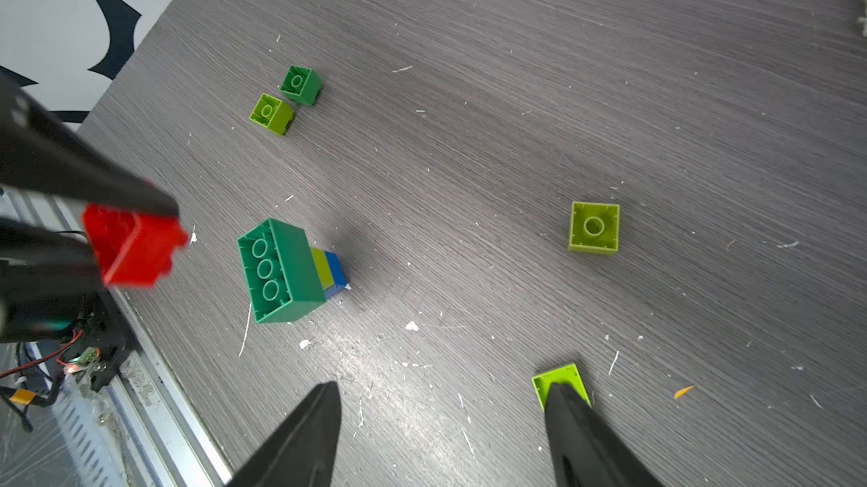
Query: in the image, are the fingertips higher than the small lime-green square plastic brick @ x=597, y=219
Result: No.
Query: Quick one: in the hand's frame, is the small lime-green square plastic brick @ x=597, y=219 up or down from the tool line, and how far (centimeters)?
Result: Move 2.2 centimeters down.
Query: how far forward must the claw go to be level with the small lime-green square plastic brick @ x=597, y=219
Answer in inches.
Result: 5.8 inches more.
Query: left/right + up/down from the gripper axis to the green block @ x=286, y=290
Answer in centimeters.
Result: The gripper should go 11.9 centimeters left and 6.2 centimeters down.
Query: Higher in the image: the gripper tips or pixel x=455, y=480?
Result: In the image, the gripper tips appear higher than pixel x=455, y=480.
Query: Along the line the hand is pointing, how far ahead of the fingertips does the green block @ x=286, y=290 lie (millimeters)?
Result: The green block @ x=286, y=290 is 122 millimeters ahead.
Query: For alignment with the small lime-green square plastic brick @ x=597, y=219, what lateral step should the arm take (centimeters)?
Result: From here, 10.4 centimeters right.
